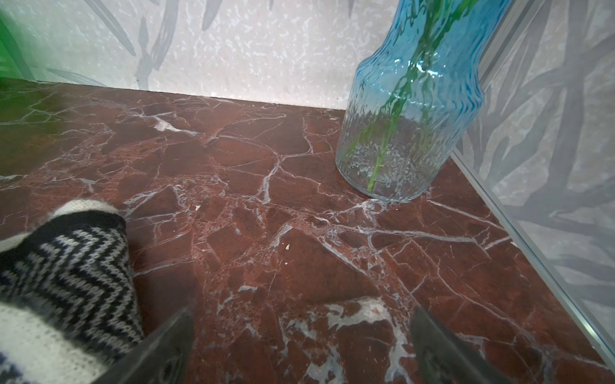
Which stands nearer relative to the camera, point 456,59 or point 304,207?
point 456,59

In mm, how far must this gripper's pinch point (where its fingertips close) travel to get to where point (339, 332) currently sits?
86

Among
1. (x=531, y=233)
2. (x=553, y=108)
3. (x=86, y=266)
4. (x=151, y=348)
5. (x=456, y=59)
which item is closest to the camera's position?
(x=151, y=348)

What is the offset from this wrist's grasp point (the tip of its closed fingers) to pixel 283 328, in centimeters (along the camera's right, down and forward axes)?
(-1.3, 4.2, 6.5)

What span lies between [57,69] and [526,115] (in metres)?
0.781

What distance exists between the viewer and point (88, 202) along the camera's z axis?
0.174 m

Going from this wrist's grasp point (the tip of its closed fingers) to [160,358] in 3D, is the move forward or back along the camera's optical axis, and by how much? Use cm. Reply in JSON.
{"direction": "back", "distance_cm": 2.4}

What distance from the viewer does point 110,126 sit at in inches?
11.93

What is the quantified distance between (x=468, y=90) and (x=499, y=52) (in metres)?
0.279

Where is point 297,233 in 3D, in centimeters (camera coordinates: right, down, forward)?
(-0.3, 3.7, 21.6)

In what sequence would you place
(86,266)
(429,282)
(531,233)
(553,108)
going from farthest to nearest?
1. (553,108)
2. (531,233)
3. (429,282)
4. (86,266)

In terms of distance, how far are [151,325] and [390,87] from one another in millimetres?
263

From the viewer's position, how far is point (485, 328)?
0.568 feet

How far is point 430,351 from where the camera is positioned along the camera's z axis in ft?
0.267

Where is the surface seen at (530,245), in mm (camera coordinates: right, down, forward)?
(254, 53, 236)

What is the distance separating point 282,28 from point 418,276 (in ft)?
1.278

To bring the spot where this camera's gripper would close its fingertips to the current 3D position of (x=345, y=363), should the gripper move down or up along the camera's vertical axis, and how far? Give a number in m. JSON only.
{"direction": "down", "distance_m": 0.059}

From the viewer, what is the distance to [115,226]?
0.171 meters

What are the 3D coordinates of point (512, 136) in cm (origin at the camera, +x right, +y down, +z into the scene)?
(32.9, -8.3, 33.3)

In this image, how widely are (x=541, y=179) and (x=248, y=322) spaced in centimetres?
40.2

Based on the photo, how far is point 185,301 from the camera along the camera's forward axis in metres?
0.166

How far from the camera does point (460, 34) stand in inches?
6.45

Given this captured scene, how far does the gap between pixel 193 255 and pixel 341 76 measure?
37.8cm

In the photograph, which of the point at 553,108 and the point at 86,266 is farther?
the point at 553,108

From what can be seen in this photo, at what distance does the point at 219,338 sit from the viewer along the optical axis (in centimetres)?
15.2

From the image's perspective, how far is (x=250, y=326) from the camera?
15.9 cm

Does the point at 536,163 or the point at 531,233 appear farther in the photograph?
the point at 536,163
